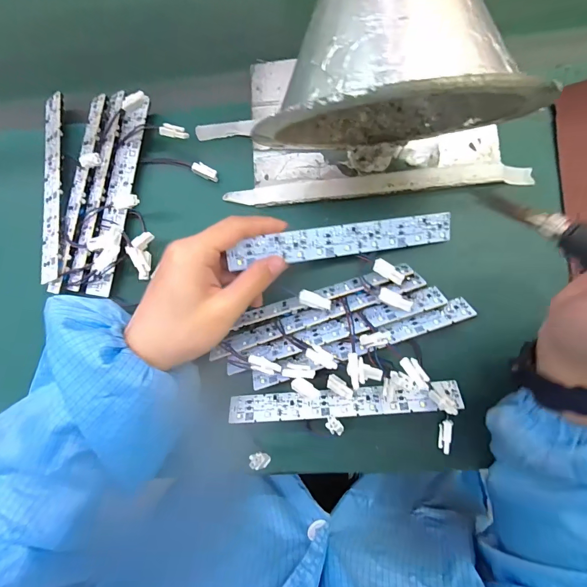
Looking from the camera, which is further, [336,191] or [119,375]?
[336,191]

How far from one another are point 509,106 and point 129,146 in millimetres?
318

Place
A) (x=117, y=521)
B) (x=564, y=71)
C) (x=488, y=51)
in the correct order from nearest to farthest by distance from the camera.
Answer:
(x=488, y=51) < (x=117, y=521) < (x=564, y=71)

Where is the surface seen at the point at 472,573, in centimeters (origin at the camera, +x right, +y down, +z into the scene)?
(14.3, 22.5, 28.9)

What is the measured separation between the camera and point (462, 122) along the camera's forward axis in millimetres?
268

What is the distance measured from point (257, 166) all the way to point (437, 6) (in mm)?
198

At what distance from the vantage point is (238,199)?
0.339 meters

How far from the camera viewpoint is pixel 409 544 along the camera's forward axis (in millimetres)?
326

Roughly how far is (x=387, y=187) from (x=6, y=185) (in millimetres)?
602

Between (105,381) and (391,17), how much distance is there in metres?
0.251

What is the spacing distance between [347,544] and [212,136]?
395 millimetres

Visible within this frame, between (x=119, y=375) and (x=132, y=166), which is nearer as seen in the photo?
(x=119, y=375)

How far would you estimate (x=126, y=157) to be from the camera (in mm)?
341

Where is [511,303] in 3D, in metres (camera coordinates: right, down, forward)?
(0.184, 0.009, 0.303)

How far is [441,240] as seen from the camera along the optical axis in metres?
0.314

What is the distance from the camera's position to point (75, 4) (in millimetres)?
407

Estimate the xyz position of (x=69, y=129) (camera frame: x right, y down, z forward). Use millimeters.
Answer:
(-225, -165, 361)

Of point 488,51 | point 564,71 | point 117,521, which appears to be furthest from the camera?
point 564,71

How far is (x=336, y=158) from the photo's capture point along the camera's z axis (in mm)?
333

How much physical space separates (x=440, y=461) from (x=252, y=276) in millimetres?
217

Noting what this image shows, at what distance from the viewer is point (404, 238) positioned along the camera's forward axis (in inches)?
11.99

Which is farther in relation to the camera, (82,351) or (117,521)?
(117,521)

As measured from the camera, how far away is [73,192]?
344 millimetres
